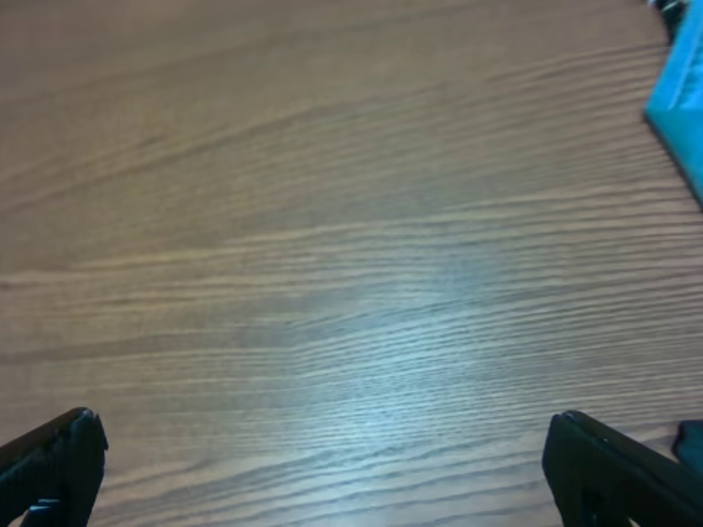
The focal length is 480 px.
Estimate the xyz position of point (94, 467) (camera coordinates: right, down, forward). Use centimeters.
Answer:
(-5.1, 4.0, 9.0)

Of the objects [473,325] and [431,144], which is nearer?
[473,325]

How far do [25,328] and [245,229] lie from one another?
0.20 m

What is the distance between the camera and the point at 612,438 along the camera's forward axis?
0.263 feet

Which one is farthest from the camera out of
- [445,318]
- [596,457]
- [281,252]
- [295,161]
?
[295,161]

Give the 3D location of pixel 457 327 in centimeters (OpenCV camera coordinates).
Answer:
(7.1, 4.3, 32.5)

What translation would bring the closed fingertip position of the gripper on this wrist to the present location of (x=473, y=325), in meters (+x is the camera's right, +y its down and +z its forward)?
(0.087, 0.007, 0.229)

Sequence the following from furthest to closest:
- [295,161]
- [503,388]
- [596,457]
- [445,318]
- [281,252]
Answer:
[295,161] → [281,252] → [445,318] → [503,388] → [596,457]

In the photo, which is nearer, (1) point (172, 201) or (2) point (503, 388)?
(2) point (503, 388)

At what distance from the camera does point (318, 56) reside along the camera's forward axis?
0.44 meters

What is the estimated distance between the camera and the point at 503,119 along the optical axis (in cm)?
38.3

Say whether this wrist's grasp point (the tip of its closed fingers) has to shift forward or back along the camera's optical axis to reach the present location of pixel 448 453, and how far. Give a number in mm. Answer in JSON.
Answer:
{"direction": "forward", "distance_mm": 201}

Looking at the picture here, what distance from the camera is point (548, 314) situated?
1.049ft

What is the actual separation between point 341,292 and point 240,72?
248 mm

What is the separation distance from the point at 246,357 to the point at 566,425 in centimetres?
27.5

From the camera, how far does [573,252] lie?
333 mm

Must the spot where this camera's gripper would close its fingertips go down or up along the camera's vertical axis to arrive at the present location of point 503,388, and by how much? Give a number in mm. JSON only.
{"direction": "down", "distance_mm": 45}

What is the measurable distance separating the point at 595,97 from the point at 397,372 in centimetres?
26.3

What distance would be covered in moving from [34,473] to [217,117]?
40.3cm

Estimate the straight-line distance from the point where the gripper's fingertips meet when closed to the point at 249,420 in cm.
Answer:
24.5

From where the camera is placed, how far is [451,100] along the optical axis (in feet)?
1.30

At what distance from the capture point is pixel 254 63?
1.475 ft

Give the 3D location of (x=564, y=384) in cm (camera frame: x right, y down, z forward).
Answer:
(13.2, 7.5, 30.2)

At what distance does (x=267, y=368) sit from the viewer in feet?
1.09

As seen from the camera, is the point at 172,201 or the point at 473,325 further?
the point at 172,201

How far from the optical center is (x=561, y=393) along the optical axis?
300 millimetres

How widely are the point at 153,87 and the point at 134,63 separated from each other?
0.05 metres
